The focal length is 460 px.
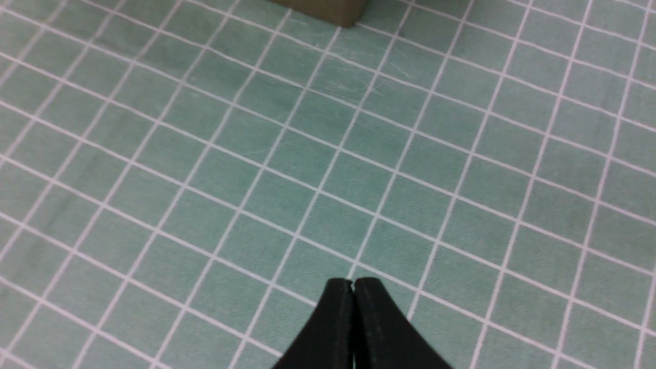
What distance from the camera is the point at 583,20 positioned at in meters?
0.408

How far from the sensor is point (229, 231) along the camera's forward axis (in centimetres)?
34.4

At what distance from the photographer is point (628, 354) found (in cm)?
30.6

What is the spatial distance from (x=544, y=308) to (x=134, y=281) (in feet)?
0.940

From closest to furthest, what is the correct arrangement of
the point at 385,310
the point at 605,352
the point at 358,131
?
the point at 385,310
the point at 605,352
the point at 358,131

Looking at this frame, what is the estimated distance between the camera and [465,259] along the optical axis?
33.3 cm

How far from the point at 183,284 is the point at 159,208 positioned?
6.3 centimetres

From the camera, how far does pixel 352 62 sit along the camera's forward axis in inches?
15.61

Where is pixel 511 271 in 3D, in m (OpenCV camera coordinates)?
(0.122, 0.056, 0.329)

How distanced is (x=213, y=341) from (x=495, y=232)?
0.699 feet

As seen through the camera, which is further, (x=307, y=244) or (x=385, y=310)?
(x=307, y=244)

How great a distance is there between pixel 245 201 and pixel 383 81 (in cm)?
15.1

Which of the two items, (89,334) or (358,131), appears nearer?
(89,334)

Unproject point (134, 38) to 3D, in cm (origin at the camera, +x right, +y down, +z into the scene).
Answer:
(-17.8, -13.5, 40.8)

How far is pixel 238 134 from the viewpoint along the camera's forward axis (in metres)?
0.374

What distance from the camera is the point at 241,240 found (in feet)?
1.122

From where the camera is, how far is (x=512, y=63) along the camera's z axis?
15.48 inches

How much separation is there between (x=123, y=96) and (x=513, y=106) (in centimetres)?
32.1

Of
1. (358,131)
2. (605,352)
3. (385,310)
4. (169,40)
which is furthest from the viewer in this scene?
(169,40)

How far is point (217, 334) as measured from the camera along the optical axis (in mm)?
318

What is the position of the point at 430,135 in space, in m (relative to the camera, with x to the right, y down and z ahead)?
(0.074, -0.046, 0.371)

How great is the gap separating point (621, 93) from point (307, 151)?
0.260 metres

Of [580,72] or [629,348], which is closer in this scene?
[629,348]
